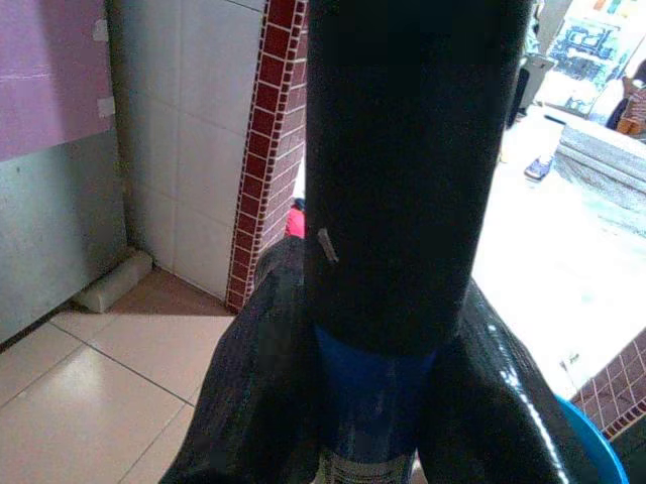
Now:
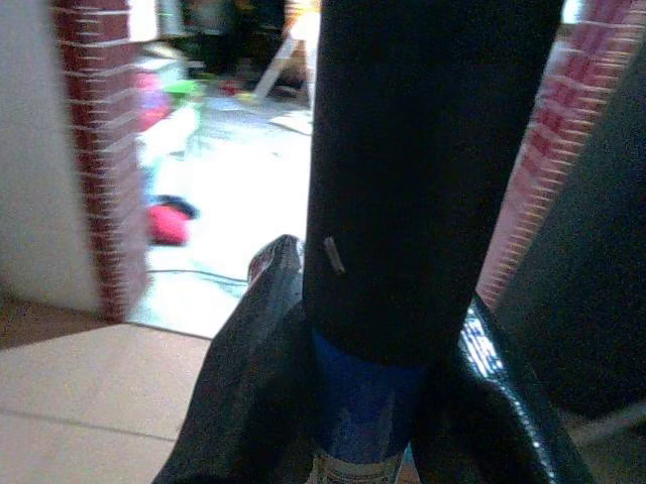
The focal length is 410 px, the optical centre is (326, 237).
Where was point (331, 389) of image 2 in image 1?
on the gripper
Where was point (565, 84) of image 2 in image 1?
out of view
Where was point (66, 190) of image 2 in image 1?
[230, 186]
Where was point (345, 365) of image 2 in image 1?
on the gripper
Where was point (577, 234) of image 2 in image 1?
out of view
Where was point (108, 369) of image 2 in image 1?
hidden
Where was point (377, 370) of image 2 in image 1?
on the gripper
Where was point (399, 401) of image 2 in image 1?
on the gripper
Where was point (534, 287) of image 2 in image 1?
out of view
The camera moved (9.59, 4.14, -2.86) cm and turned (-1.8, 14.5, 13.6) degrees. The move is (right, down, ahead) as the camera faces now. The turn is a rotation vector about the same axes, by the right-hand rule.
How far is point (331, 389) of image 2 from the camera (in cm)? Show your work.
Same point in image 1: it moves with the camera, so can't triangulate
Estimated depth ≈ 6.3 cm
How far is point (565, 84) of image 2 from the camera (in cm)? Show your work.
Same point in image 1: out of view, so can't triangulate
Estimated depth ≈ 86.6 cm
